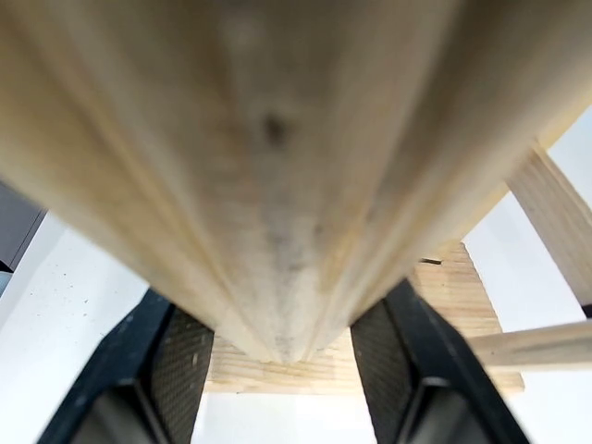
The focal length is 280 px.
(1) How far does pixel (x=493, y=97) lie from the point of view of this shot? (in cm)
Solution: Depth: 3.6 centimetres.
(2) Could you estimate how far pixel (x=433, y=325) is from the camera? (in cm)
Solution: Somewhere near 6.2 centimetres.
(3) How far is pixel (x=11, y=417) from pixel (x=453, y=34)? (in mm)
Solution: Around 282 millimetres, point to point.
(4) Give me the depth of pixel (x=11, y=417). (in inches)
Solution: Roughly 6.9 inches from the viewpoint.
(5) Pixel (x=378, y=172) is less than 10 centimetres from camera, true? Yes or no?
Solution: Yes.
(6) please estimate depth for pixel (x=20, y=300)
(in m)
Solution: I'd estimate 0.220 metres.
